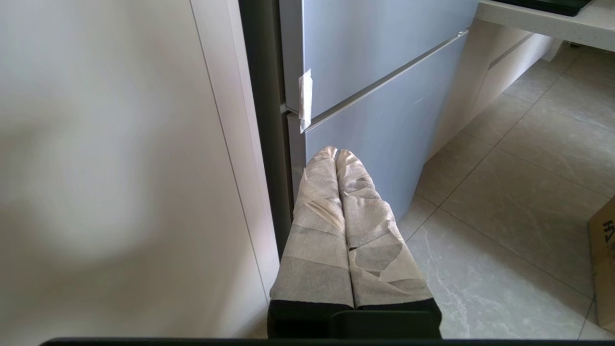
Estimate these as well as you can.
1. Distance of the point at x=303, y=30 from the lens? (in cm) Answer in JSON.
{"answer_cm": 41.0}
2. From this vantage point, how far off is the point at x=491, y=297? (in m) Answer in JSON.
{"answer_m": 1.142}
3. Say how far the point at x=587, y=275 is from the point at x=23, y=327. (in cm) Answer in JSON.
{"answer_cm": 166.4}
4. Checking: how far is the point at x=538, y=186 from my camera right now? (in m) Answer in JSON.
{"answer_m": 1.519}
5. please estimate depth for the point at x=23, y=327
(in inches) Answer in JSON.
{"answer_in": 17.4}
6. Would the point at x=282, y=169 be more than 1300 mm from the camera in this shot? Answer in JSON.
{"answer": false}
